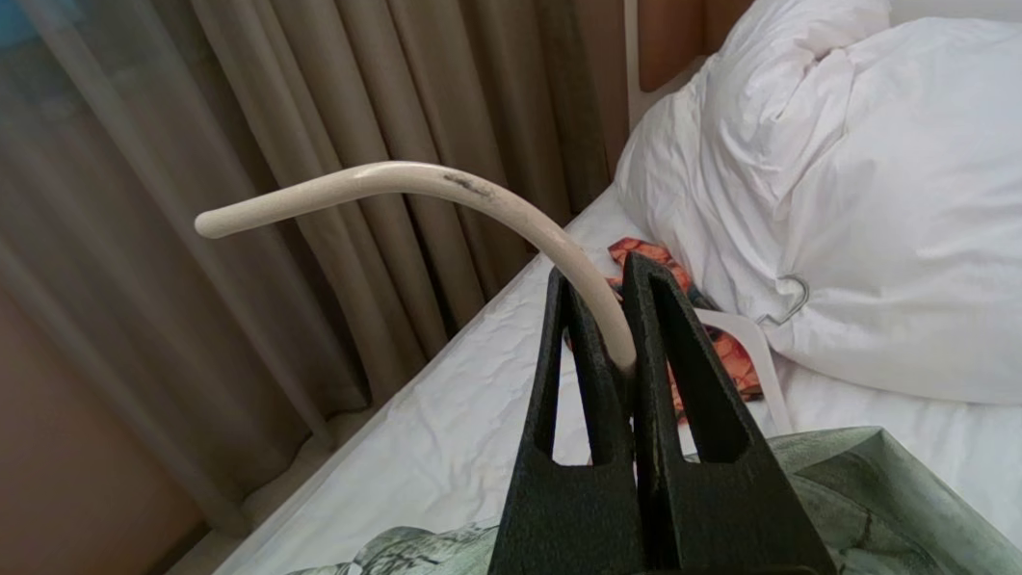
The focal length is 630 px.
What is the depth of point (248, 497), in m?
1.723
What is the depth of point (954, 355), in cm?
79.8
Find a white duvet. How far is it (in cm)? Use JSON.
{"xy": [925, 165], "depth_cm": 82.1}
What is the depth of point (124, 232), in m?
1.340
